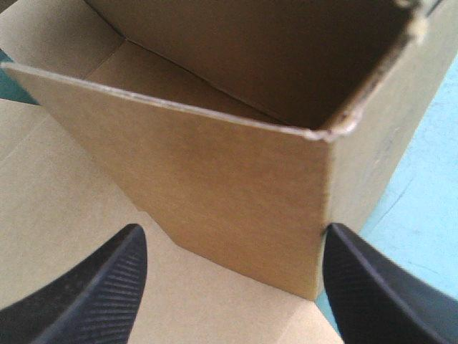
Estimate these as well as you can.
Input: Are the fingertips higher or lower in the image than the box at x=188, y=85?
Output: Lower
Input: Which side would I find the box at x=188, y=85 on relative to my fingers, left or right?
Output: Left
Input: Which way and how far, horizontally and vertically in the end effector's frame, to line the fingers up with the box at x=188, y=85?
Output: Left 3.7 centimetres, then up 2.1 centimetres
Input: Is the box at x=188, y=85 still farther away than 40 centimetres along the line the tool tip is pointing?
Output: No
